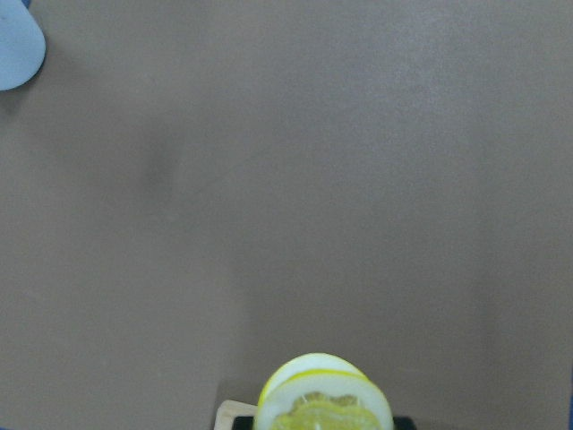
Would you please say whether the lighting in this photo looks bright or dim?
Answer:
Fairly dim
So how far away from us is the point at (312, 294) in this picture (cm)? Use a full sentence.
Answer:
The estimated depth of the point at (312, 294) from the camera is 25.0cm.
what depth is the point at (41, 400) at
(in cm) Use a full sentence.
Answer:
The z-distance from the camera to the point at (41, 400) is 24.3cm.
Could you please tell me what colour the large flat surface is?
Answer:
Greyish brown
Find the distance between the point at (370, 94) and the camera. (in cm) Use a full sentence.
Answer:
The camera sees the point at (370, 94) at a depth of 27.3cm.
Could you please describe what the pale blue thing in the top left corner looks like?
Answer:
A rounded, smooth object, only partly in view
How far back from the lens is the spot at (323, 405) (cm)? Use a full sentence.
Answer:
From the lens, the spot at (323, 405) is about 13.0cm away.
